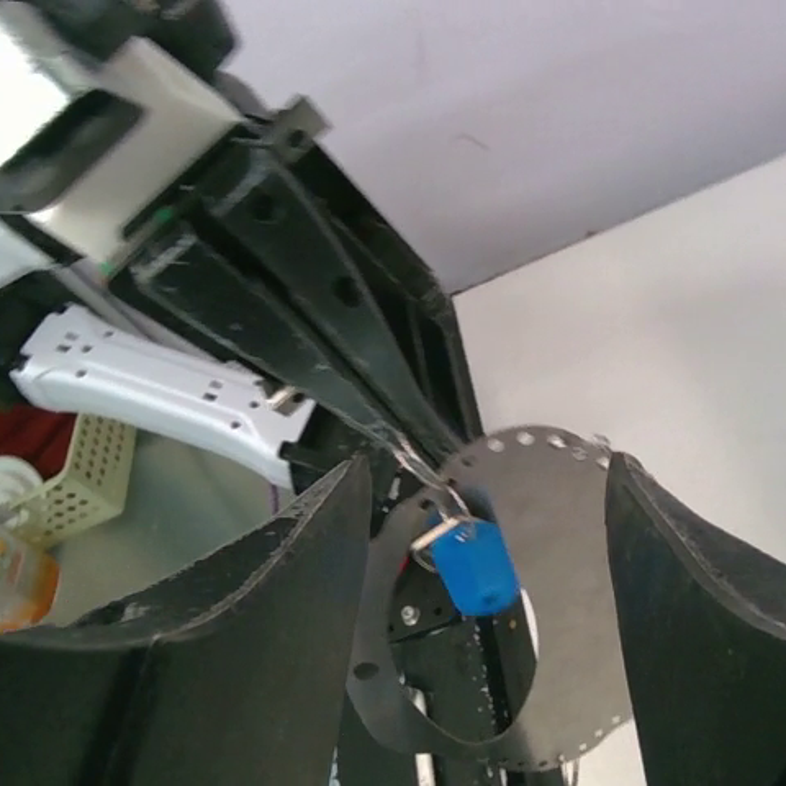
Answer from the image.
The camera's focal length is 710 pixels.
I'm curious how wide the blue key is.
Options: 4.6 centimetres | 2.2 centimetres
2.2 centimetres
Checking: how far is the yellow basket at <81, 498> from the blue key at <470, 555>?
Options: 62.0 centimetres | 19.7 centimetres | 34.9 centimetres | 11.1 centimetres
62.0 centimetres
